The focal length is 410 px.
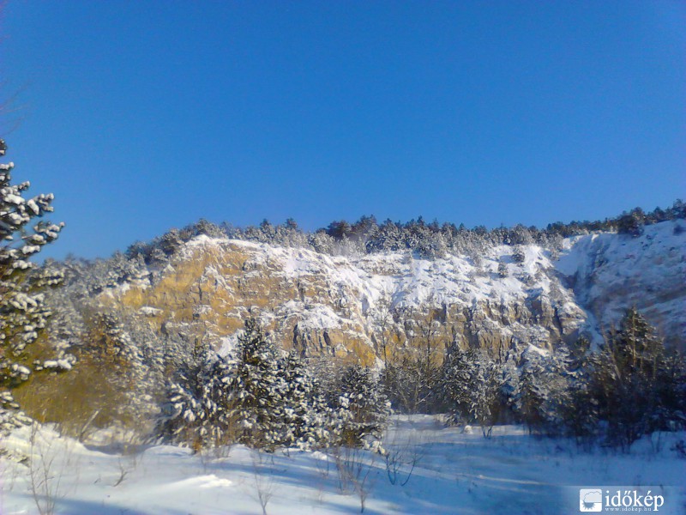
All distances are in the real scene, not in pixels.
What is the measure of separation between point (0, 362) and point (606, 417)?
15983 millimetres

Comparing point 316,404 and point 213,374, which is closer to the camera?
point 213,374

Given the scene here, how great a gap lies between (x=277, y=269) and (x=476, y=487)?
63574 mm

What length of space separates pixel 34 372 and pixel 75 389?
298 centimetres

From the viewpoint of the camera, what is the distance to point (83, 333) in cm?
1277

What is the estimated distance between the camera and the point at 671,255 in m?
65.4

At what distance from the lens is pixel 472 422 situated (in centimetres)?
2808

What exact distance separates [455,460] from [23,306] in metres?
10.9

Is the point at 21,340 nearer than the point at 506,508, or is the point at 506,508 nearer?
the point at 506,508

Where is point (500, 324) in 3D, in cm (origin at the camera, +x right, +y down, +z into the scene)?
(2812, 1203, 7300)

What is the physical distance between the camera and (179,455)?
7.39 meters

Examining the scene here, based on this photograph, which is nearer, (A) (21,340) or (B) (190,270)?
(A) (21,340)

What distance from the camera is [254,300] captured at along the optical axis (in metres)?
64.9

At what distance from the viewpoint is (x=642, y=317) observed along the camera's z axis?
18.3 meters

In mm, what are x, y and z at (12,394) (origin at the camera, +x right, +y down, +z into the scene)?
(-6221, 2574, 7688)

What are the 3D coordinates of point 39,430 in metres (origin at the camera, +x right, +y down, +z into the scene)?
(-5.69, 3.24, 7.67)

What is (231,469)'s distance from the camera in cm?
621

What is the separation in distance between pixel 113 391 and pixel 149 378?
10.9 ft

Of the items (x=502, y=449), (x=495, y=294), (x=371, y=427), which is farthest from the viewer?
(x=495, y=294)

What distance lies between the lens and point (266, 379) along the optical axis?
1377cm

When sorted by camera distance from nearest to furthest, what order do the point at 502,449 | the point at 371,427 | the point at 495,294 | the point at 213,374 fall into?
1. the point at 213,374
2. the point at 502,449
3. the point at 371,427
4. the point at 495,294

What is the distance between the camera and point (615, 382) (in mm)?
12969

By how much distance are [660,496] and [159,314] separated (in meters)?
53.7
